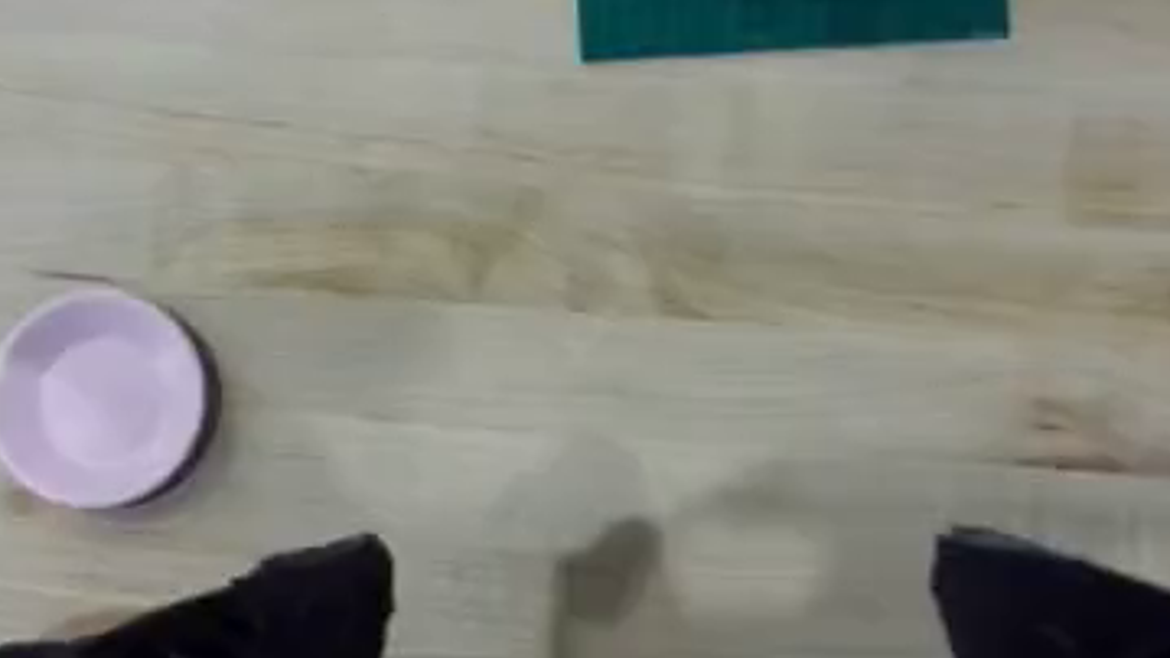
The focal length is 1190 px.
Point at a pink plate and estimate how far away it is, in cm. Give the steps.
Location: (99, 379)
Endpoints: (96, 288), (96, 506)
Size in the image = 506 - 288 = 218 px
Actual size ≈ 7.9 cm
Depth = focal length · actual size / size in the image = 1190 · 7.9 / 218 = 43.1 cm
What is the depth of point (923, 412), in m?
0.436
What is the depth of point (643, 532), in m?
0.434
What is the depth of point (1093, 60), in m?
0.445
